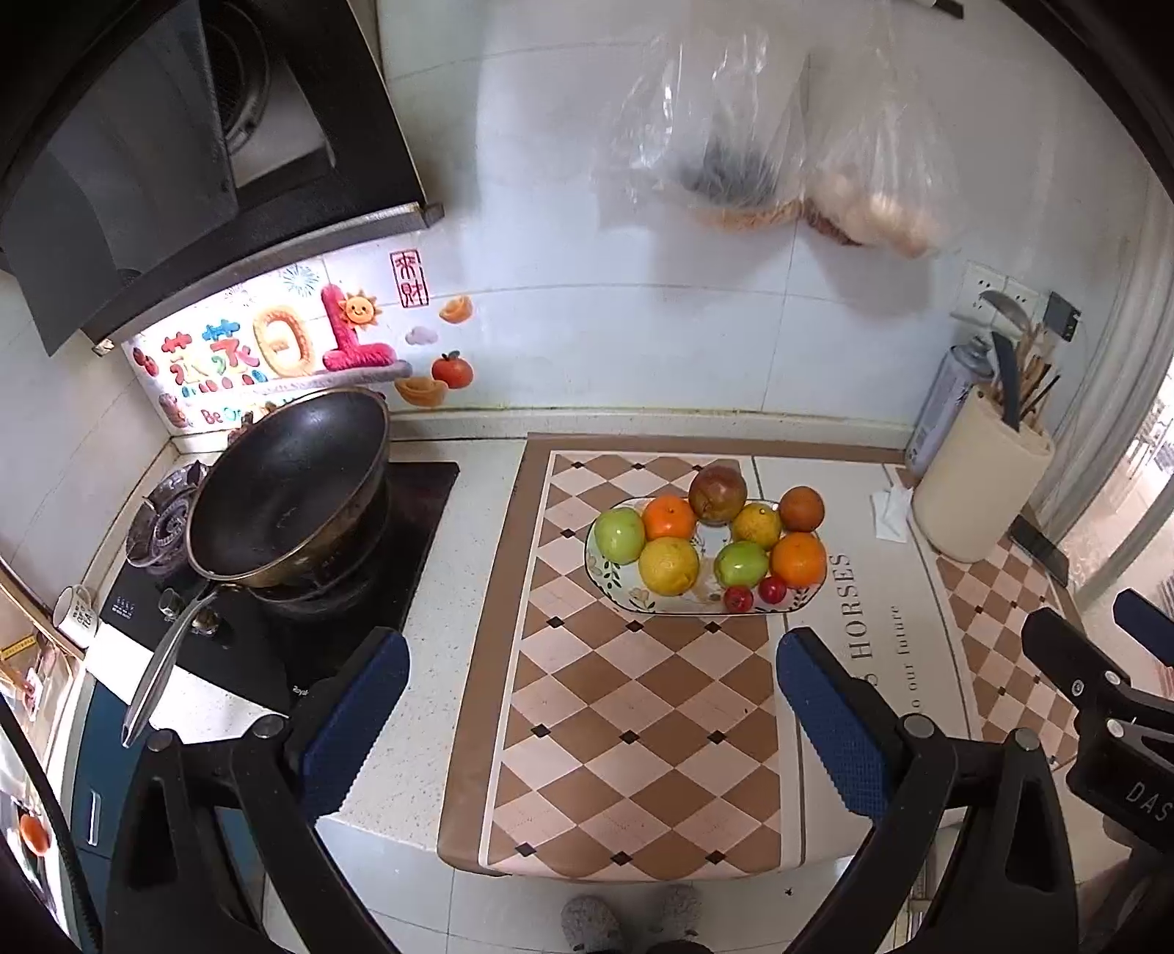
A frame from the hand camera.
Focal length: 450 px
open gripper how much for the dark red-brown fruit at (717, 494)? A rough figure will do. 7 cm.
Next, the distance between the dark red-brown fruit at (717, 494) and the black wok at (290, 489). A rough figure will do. 57 cm.
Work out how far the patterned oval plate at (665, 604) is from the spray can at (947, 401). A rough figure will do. 50 cm.
